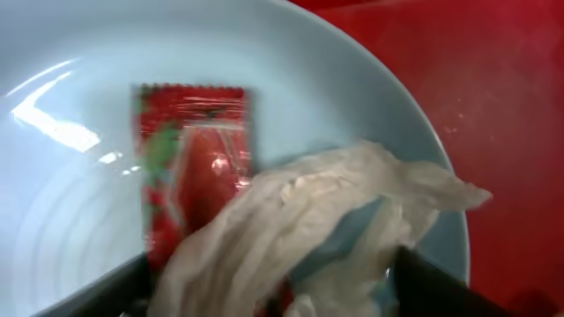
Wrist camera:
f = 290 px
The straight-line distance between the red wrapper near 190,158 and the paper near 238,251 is three centimetres.
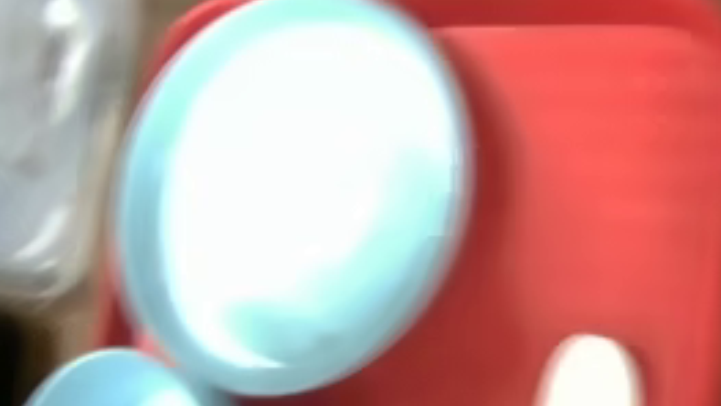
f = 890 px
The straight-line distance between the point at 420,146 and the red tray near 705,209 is twelve centimetres.
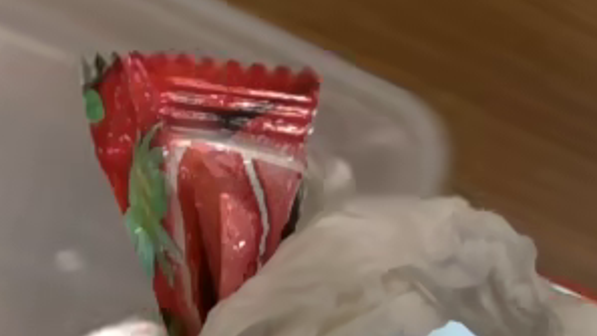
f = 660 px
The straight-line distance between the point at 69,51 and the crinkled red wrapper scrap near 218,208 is twenty-two centimetres.
